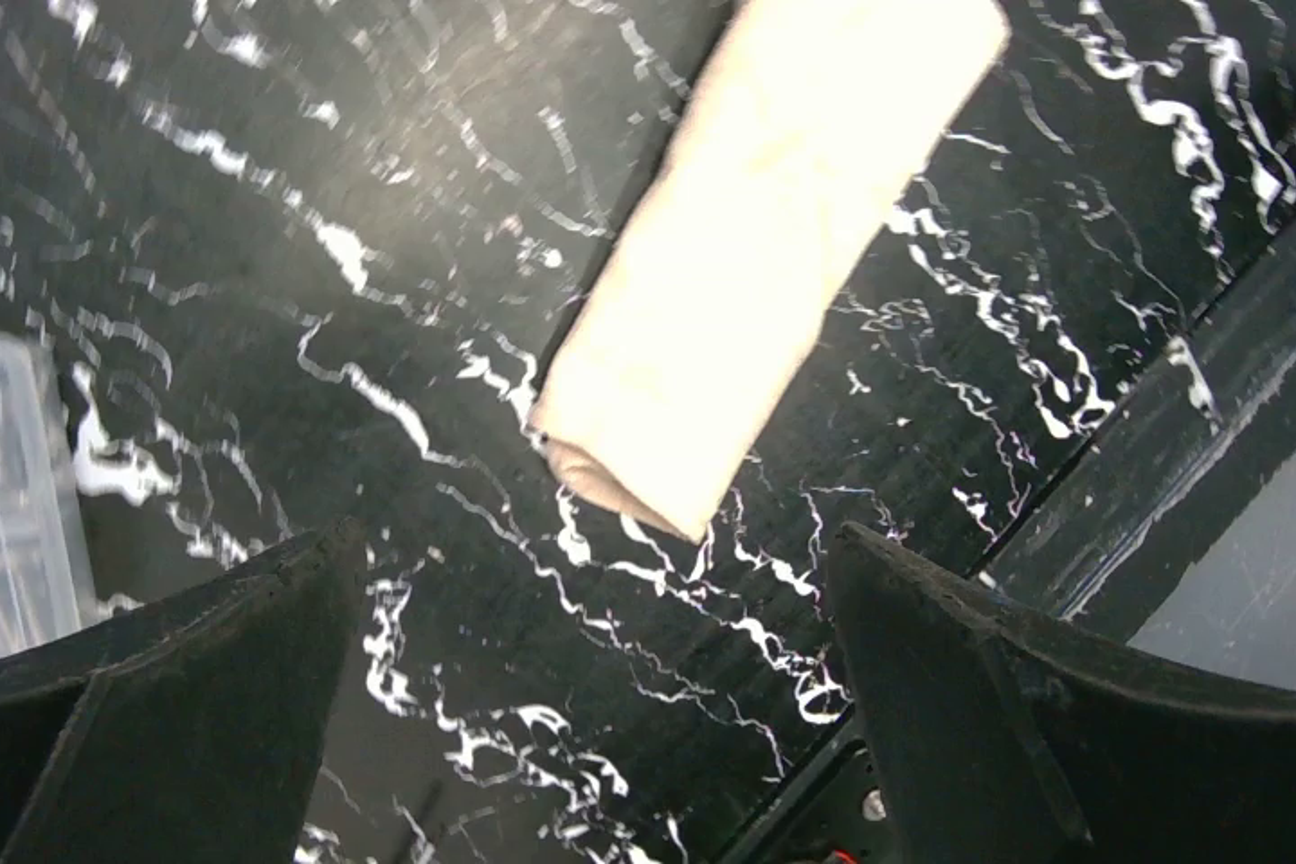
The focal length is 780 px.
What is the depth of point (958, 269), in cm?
38.7
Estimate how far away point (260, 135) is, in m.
0.296
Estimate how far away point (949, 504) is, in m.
0.416
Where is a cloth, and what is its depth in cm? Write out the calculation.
Location: (839, 80)
Endpoints: (659, 171), (842, 283)
Span in pixels = √((842 − 659)² + (283 − 171)²) = 215 px
Actual span ≈ 9.5 cm
Depth = focal length × actual span ÷ span in pixels = 780 × 9.5 ÷ 215 = 34.5 cm
